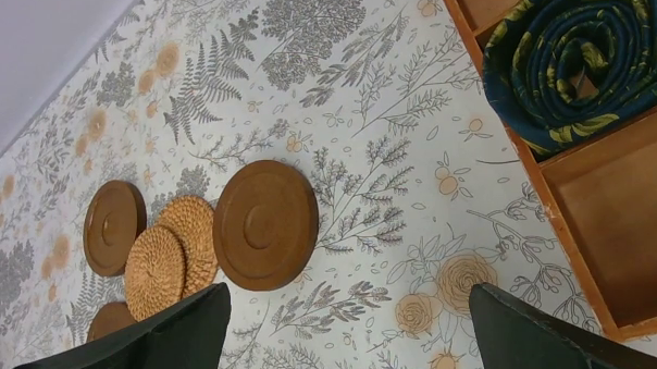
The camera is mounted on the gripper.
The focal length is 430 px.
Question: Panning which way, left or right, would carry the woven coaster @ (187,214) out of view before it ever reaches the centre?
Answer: right

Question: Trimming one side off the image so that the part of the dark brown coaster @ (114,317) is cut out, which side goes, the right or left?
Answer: left

